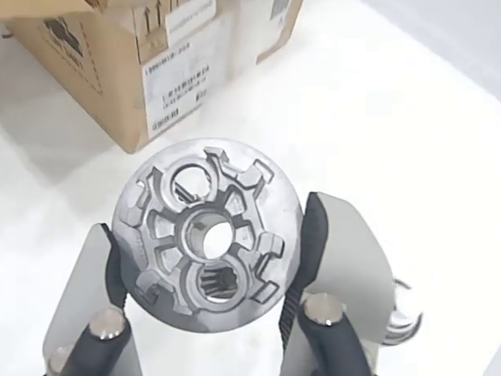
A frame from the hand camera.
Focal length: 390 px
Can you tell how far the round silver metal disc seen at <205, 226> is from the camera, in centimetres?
11.7 centimetres
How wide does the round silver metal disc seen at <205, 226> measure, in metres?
0.053 metres
